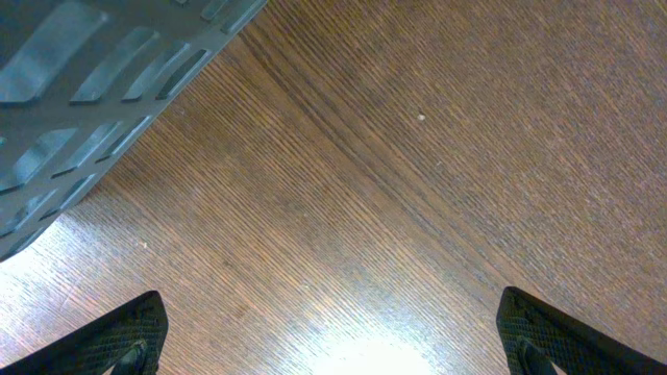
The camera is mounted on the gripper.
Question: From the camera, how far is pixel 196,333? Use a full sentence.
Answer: The distance between the lens and pixel 196,333 is 8.3 inches.

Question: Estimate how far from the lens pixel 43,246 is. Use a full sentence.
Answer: Along the camera's viewing axis, pixel 43,246 is 8.0 inches out.

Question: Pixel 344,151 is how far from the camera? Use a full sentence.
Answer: The estimated depth of pixel 344,151 from the camera is 7.4 inches.

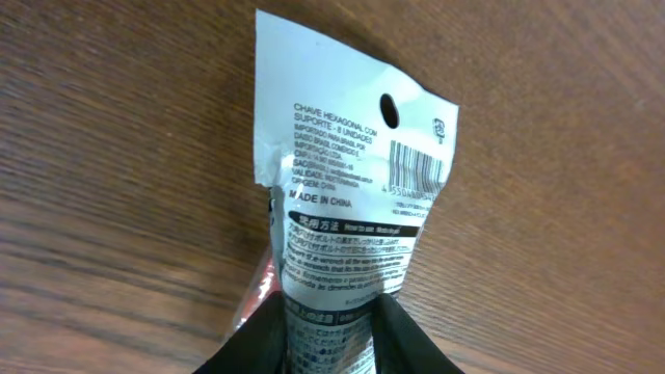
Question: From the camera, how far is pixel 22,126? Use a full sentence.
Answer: The distance between the lens and pixel 22,126 is 3.2 inches.

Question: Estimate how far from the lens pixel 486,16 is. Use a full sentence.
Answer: Along the camera's viewing axis, pixel 486,16 is 4.6 inches out.

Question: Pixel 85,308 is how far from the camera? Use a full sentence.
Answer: The estimated depth of pixel 85,308 from the camera is 3.7 inches.

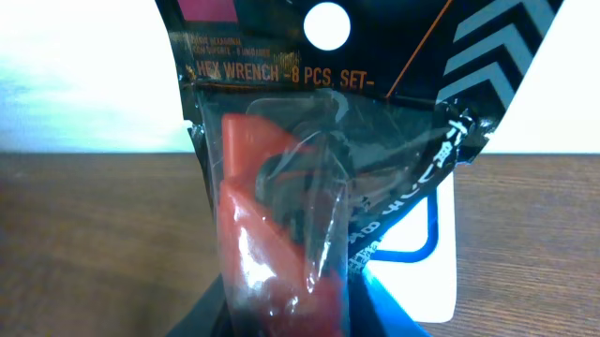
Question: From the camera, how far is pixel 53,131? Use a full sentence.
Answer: The distance between the lens and pixel 53,131 is 16.8 inches.

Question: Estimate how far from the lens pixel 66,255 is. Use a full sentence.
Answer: Along the camera's viewing axis, pixel 66,255 is 13.9 inches out.

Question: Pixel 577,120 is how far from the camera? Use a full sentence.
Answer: The estimated depth of pixel 577,120 from the camera is 8.3 inches.

